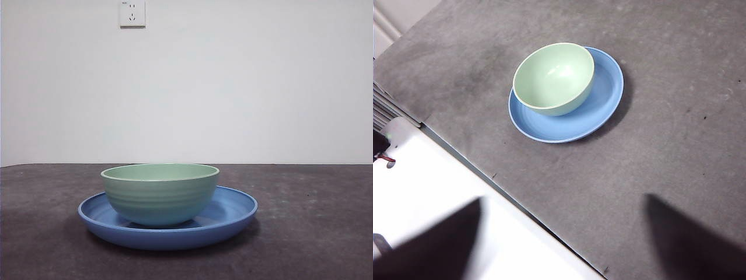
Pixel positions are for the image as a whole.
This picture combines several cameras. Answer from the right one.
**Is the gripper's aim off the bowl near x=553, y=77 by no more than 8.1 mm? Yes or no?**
no

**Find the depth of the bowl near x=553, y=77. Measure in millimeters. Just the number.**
468

